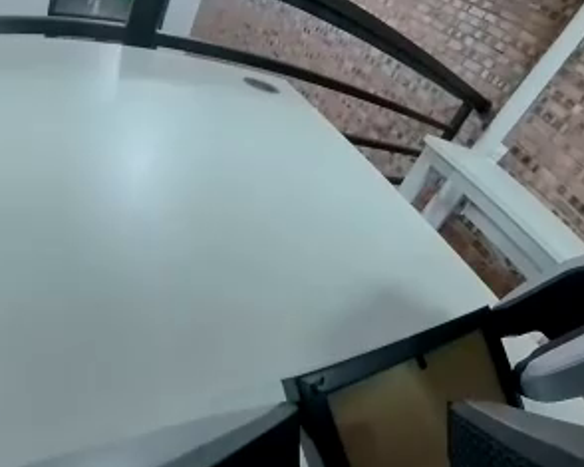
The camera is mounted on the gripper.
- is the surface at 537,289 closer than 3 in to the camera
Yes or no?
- No.
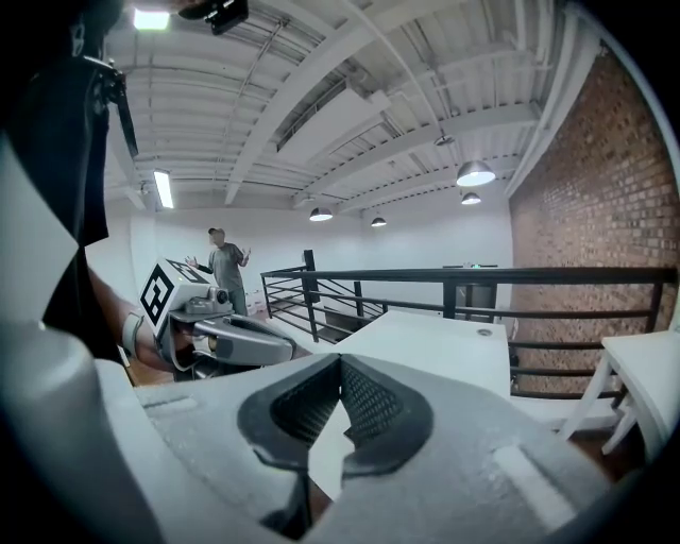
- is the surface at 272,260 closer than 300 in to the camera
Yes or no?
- Yes.
